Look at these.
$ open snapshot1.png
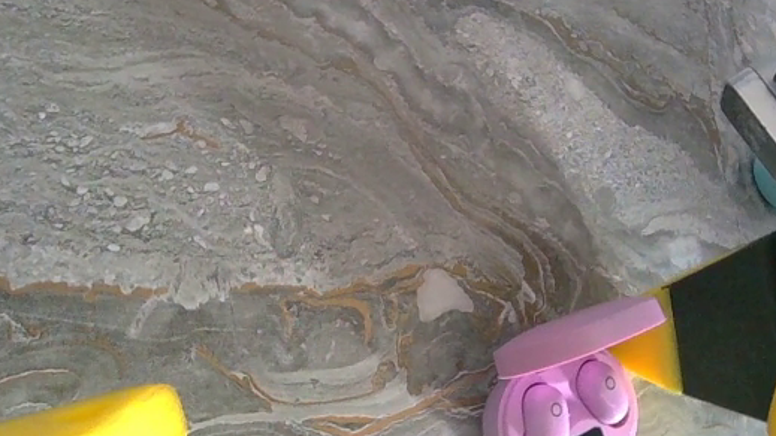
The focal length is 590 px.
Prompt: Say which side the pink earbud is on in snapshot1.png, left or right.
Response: right

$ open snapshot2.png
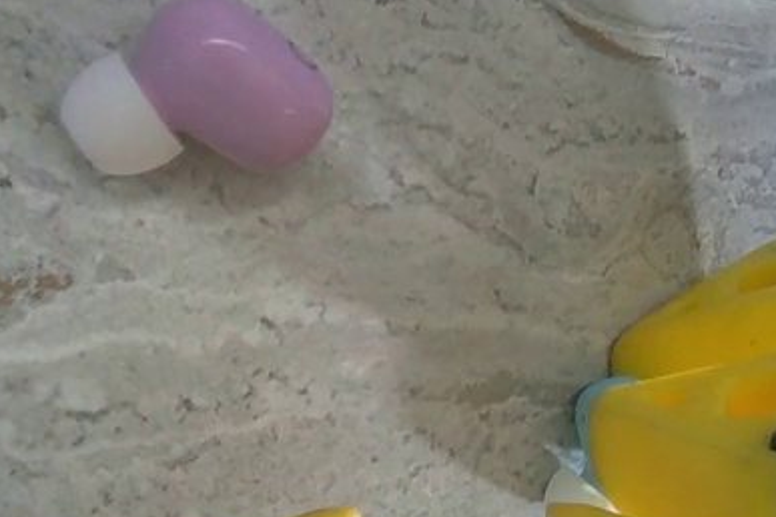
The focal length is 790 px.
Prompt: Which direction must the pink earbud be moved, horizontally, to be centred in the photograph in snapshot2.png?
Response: right

